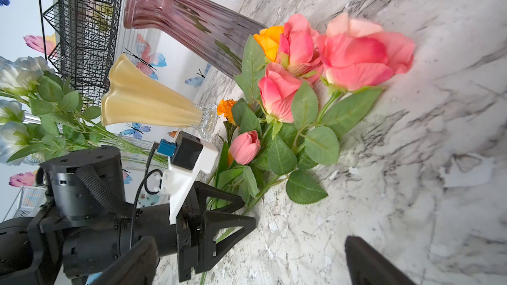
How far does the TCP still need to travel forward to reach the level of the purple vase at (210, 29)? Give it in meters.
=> 0.269m.
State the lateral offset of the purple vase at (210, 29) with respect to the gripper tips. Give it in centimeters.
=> 5.7cm to the left.
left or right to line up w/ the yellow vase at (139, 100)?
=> Left.
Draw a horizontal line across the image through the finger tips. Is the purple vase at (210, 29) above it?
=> Yes.
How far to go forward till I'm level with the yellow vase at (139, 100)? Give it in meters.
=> 0.318m.
